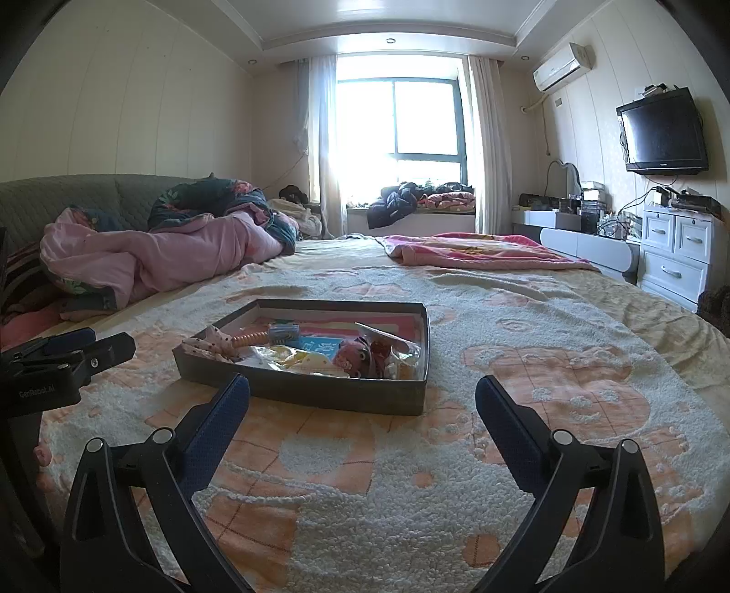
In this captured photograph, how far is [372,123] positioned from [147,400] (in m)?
3.690

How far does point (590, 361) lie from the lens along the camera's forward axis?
0.273 metres

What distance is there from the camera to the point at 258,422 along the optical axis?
22.9 cm

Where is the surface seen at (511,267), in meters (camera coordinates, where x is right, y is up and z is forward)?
(0.492, 0.105, 0.825)

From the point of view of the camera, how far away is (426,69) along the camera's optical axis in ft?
8.519

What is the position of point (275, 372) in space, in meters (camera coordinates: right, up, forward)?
(-0.083, -0.070, 0.255)

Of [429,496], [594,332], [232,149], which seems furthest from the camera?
[232,149]

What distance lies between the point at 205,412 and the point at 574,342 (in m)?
0.441

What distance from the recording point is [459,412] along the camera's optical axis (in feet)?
0.772

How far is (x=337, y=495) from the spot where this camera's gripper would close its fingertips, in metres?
0.093

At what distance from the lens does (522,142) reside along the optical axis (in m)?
2.403

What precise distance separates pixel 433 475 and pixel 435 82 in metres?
4.154

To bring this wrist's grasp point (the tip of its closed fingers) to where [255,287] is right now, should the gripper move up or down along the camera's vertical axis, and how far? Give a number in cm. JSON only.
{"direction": "up", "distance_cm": 7.2}

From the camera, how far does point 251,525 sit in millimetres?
122

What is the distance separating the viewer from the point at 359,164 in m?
3.155

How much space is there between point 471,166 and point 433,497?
361.8 centimetres

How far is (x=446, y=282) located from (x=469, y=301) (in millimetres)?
143

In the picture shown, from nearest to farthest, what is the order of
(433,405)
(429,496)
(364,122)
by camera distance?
(429,496)
(433,405)
(364,122)

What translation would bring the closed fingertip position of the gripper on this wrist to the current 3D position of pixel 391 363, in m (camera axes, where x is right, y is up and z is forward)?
(0.030, -0.031, 0.160)

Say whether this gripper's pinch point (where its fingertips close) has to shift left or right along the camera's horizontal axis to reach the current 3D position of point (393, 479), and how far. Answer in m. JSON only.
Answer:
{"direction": "right", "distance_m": 0.021}

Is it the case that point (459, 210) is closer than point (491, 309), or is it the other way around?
point (491, 309)

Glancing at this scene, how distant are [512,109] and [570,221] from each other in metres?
1.600

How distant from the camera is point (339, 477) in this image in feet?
0.542

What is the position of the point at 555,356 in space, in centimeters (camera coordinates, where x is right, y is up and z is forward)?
(25.8, -7.5, 30.5)

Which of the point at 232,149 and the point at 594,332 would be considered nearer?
the point at 594,332

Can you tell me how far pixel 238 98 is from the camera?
7.408ft

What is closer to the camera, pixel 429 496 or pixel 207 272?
pixel 429 496
